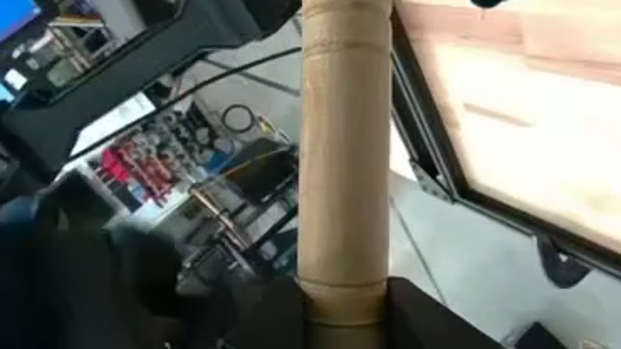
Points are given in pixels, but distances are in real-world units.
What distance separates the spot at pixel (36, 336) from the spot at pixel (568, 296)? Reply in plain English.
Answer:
The actual distance between the spot at pixel (36, 336) and the spot at pixel (568, 296) is close to 2.99 meters.
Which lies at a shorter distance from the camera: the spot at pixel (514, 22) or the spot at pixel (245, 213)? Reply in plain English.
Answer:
Of the spot at pixel (514, 22) and the spot at pixel (245, 213), the one in front from the camera's view is the spot at pixel (514, 22).
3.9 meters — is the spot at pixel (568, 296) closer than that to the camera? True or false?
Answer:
true
